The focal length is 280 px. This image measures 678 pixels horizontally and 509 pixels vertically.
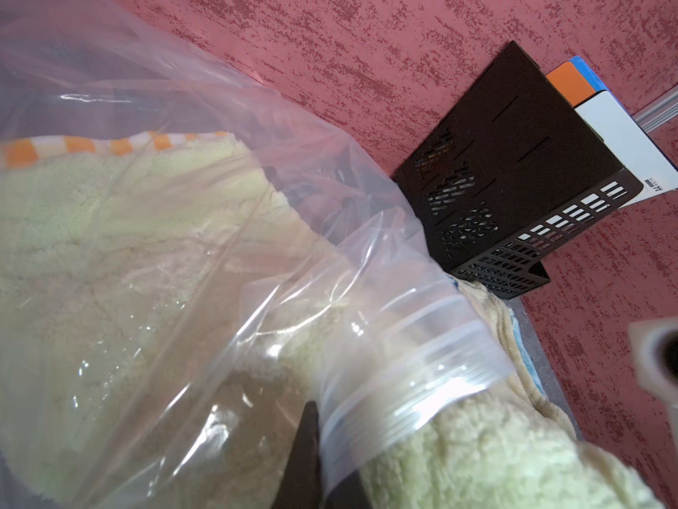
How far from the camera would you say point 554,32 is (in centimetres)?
45.6

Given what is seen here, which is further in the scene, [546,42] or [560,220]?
[546,42]

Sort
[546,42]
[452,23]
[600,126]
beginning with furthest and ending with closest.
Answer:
[546,42]
[452,23]
[600,126]

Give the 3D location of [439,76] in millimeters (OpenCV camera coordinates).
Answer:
(167, -278, 487)

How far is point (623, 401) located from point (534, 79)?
58.7 centimetres

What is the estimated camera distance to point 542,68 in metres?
0.498

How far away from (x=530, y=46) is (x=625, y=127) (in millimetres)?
186

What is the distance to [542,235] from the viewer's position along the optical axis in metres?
0.435

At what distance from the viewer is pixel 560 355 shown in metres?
0.676

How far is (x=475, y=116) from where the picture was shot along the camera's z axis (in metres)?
0.489

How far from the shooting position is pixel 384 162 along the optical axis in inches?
24.42

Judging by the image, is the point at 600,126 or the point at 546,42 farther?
the point at 546,42

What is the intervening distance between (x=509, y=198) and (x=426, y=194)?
15.7 centimetres

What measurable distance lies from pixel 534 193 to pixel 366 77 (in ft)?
0.983

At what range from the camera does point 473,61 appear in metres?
0.474

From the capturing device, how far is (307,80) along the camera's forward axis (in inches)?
18.16

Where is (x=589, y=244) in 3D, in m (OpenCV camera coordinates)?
(0.556, -0.022, 0.673)

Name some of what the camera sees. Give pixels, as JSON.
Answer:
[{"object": "blanket", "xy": [94, 265]}]
